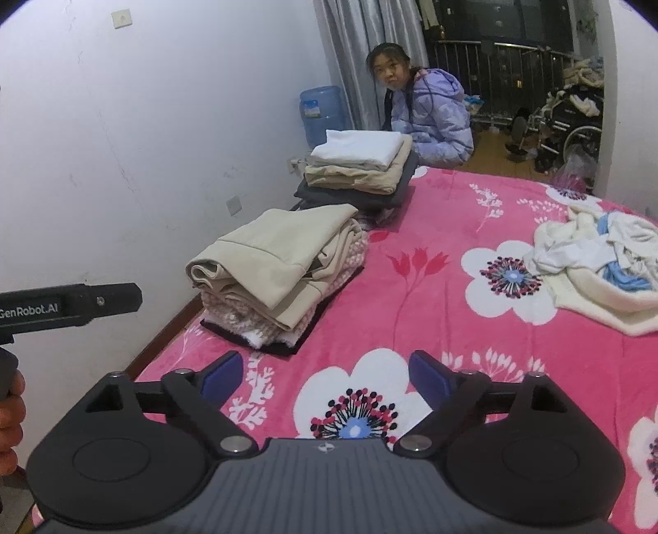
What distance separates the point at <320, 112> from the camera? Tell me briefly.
Roughly 1545 mm.
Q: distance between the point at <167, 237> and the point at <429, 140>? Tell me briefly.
Roughly 1180 mm in a straight line.
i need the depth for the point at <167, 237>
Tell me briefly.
About 1164 mm from the camera.
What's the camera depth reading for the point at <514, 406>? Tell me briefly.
Depth: 63 mm.
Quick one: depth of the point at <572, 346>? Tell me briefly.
About 369 mm.
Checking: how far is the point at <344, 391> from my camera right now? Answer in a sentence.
It's 419 mm away.
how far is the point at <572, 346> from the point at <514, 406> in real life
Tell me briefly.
About 468 mm, straight-line.
